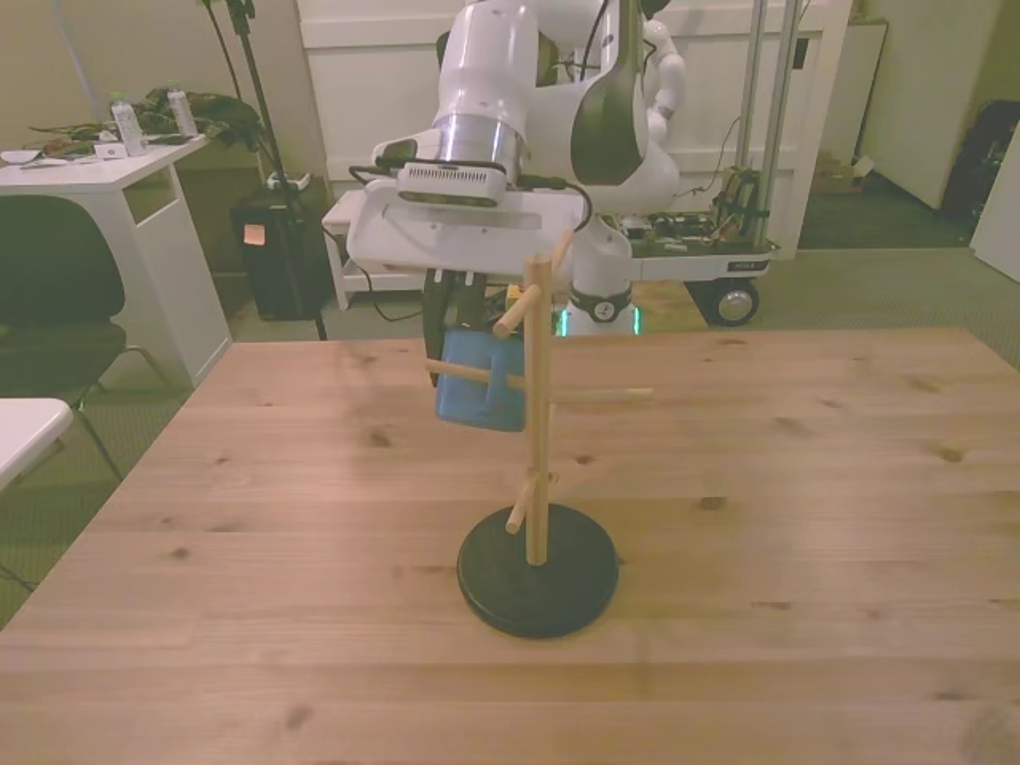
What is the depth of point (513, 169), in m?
0.544
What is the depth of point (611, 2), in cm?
65.1
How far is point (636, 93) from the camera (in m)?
0.587
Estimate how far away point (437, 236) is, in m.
0.543
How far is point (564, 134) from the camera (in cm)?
59.0
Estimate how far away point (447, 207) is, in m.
0.549
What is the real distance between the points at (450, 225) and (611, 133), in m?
0.174
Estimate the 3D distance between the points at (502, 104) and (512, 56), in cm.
4.4
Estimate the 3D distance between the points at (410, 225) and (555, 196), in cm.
12.8
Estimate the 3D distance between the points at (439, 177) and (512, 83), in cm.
10.2
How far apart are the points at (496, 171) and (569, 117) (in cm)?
11.1
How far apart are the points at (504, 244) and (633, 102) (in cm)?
18.9
